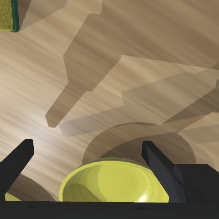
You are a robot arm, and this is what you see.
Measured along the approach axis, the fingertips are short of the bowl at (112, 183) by 1.3 centimetres.
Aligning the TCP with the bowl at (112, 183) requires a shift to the right.
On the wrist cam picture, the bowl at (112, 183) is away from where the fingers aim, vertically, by 4.5 centimetres down.
